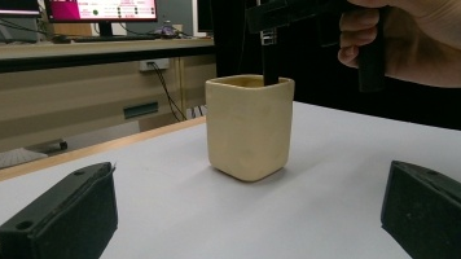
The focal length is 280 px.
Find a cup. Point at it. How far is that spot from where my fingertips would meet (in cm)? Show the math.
Where the fingertips would meet: at (242, 173), depth ≈ 11.4 cm
Cup: at (249, 113), depth ≈ 28.5 cm
Forward = object depth − fingertip depth = 28.5 − 11.4 = 17.1 cm
Right of the fingertips ≈ 2.2 cm
Down from the fingertips ≈ -5.0 cm
Straight-line distance = √(forward² + right² + down²) = √(17.1² + 2.2² + (-5.0)²) = 18.0 cm
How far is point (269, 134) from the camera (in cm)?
30.5
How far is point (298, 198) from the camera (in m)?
0.29
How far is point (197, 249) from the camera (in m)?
0.23
